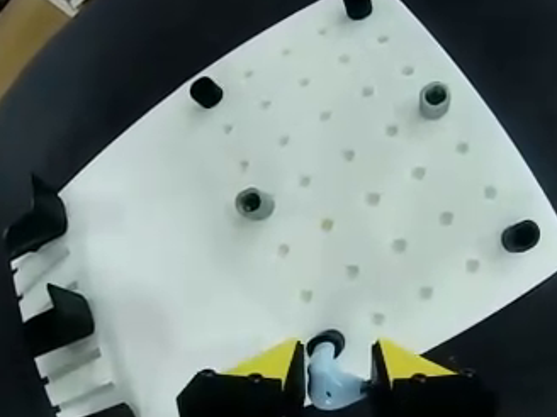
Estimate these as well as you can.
Could you check which is nearer to the camera, pixel (163, 68) or pixel (342, 51)?
pixel (342, 51)
With pixel (311, 287) as zero, what's the depth of pixel (129, 305)? Use mm. Leave out the unit.
29
How much distance lies between pixel (109, 112) and pixel (163, 68), point to point? Use mm. Leave out the unit.
44
Distance, pixel (498, 127) to pixel (311, 287)? Use mm. Leave out the unit.
97
